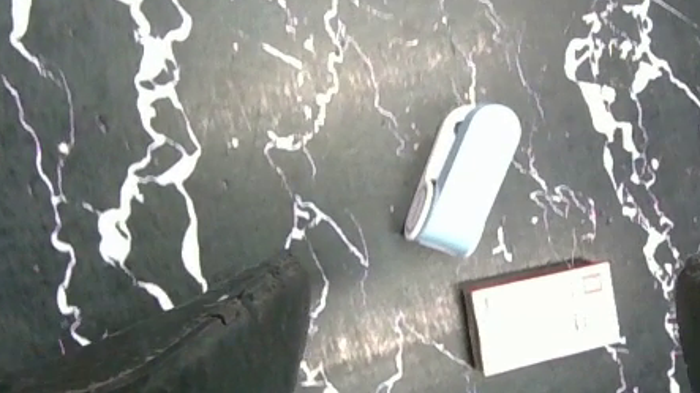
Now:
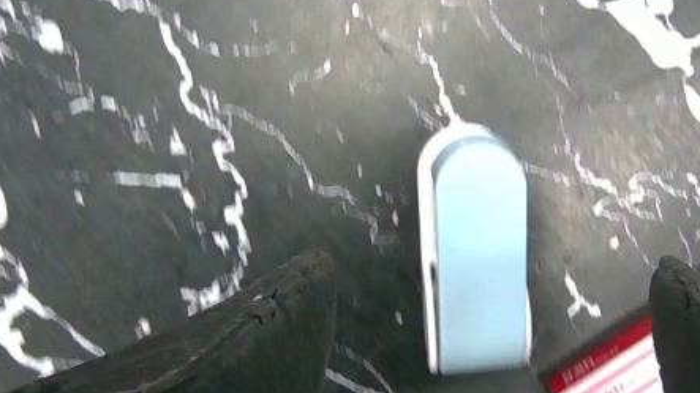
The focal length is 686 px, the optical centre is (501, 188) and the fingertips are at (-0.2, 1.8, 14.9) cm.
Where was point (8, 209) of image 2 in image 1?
[190, 33]
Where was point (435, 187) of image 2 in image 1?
[457, 132]
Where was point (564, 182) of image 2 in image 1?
[520, 169]
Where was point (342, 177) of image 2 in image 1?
[395, 108]
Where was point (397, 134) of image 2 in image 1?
[438, 98]
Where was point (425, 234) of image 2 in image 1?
[440, 156]
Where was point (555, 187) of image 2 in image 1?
[514, 170]
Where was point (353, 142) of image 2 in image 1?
[411, 90]
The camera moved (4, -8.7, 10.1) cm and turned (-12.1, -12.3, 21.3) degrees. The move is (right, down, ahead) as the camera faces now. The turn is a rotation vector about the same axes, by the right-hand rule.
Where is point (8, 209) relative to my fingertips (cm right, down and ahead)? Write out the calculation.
Same point in image 1: (190, 33)
Lens distortion: small
Without the rotation = (190, 33) rotated by (12.1, 12.3, -21.3) degrees = (281, -9)
Parallax in x = 281 - 8 = 273 px
Pixels from centre = 281 - 501 = -220 px
Depth = (focal length · move right - pixels from centre · move ahead) / parallax = (686 · 4 - (-220) · 10.1) / 273 = (2744 - (-2222)) / 273 = 4966 / 273 = 18.2 cm
Right of the camera ≈ -13.3 cm
Down from the camera ≈ 0.6 cm
From the fingertips = (right, down, depth) - fingertips = (-13.3, 0.6, 18.2) - (-0.2, 1.8, 14.9) = (-13.1, -1.2, 3.3) cm
Between the fingers? no
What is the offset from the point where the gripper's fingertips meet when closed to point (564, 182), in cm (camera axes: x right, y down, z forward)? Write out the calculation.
Same point in image 1: (520, 169)
Lens distortion: small
Without the rotation = (520, 169) rotated by (12.1, 12.3, -21.3) degrees = (634, -13)
Parallax in y = -13 - 182 = -195 px
Pixels from centre = -13 - 188 = -201 px
Depth = (focal length · move down - pixels from centre · move ahead) / parallax = (686 · (-8.7) - (-201) · 10.1) / (-195) = (-5968.2 - (-2030.1)) / (-195) = -3938.1 / (-195) = 20.2 cm
Right of the camera = (x - centre x) · depth / focal length = (564 - 501) · 20.2 / 686 = 1.9 cm
Down from the camera = (y - centre y) · depth / focal length = (182 - 188) · 20.2 / 686 = -0.2 cm
From the fingertips = (right, down, depth) - fingertips = (1.9, -0.2, 20.2) - (-0.2, 1.8, 14.9) = (2.1, -2.0, 5.3) cm
Between the fingers? no
